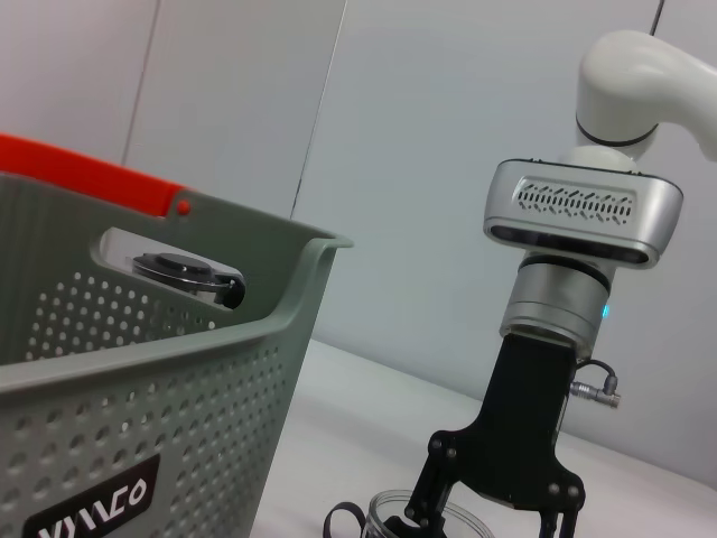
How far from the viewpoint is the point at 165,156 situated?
644 mm

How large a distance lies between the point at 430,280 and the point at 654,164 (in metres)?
0.294

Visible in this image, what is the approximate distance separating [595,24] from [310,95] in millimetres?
357

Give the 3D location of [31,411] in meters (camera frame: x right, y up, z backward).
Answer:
(-0.082, -0.036, -0.177)

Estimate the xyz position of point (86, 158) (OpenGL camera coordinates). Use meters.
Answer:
(-0.165, 0.072, -0.430)

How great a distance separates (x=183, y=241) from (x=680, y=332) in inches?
23.90

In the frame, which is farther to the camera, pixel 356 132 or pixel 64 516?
pixel 356 132

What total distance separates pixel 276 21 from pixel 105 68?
0.281 m

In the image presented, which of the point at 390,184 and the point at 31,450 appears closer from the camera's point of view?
the point at 31,450

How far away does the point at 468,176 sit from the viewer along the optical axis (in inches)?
33.93

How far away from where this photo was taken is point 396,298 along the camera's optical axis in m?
0.899

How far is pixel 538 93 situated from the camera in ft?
2.727

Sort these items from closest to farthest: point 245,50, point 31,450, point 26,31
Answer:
point 31,450, point 26,31, point 245,50

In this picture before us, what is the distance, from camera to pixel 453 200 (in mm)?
869

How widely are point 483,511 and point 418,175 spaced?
0.469 metres

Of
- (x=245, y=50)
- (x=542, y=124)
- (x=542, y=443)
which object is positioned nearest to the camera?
(x=542, y=443)

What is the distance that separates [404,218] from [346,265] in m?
0.103

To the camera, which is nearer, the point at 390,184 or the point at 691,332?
the point at 691,332

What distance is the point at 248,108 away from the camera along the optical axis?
2.527 ft

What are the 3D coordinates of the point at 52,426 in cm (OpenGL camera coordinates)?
(-8.0, -4.1, -18.5)

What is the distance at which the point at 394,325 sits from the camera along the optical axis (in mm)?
900

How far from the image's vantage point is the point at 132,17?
555 millimetres

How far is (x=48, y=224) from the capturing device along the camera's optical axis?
434 mm
